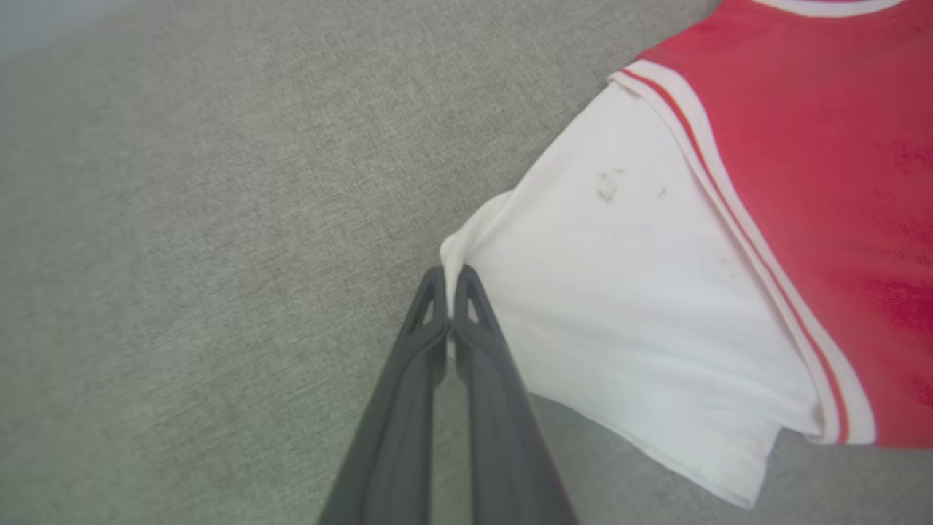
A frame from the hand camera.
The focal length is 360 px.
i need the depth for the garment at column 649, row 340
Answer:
0.120 m
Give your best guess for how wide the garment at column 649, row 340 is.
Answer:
0.089 m
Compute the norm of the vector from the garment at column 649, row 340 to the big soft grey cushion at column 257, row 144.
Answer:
0.169 m
